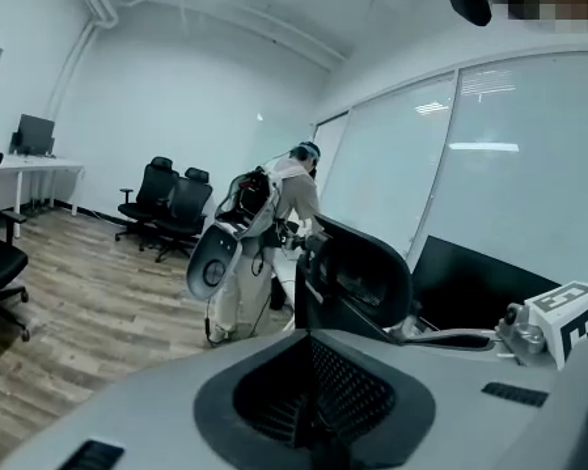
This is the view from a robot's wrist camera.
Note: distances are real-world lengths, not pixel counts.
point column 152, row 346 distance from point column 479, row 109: 2.6 m
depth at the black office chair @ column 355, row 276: 0.4 m
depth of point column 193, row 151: 2.7 m
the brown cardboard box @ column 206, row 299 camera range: brown cardboard box not found
